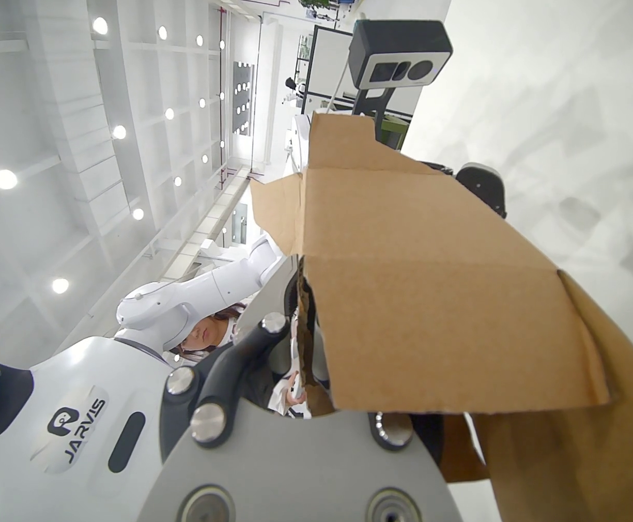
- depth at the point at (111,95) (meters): 3.583
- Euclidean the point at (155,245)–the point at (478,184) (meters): 5.781
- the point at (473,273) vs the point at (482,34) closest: point at (473,273)
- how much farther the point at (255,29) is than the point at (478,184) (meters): 4.487
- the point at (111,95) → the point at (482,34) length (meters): 5.429
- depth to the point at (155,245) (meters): 4.845
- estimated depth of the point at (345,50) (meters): 1.136
